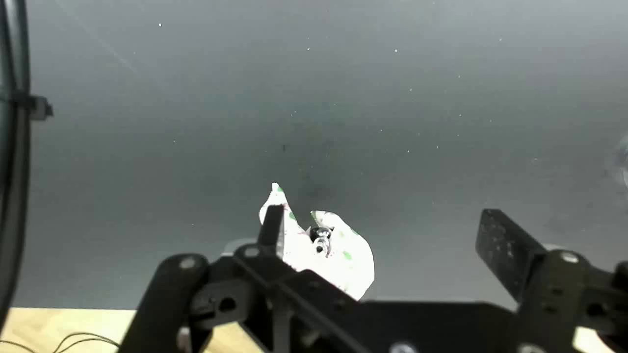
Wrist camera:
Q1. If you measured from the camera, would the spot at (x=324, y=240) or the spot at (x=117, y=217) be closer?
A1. the spot at (x=324, y=240)

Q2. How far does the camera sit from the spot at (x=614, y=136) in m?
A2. 0.560 meters

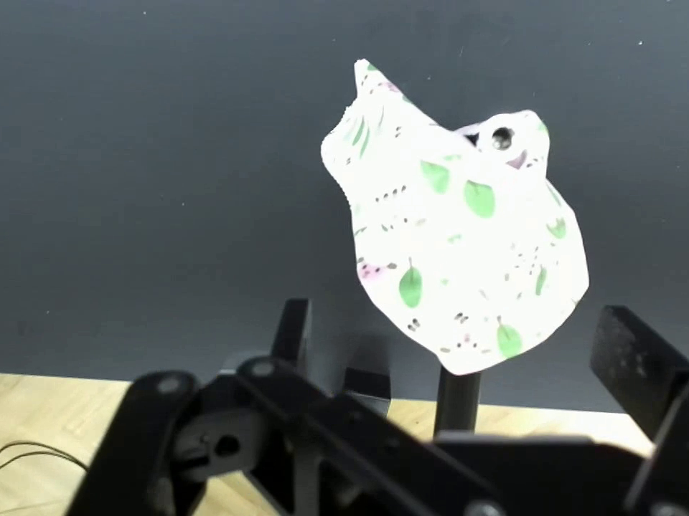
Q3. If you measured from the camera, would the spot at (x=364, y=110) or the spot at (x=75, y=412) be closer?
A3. the spot at (x=364, y=110)

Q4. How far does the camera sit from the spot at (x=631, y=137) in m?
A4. 0.403 meters

